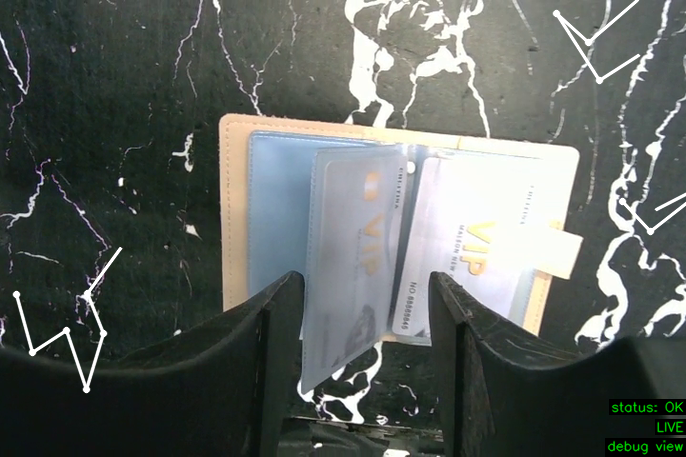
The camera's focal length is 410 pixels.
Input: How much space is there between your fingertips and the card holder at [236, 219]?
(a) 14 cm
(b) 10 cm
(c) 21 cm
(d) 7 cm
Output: (d)
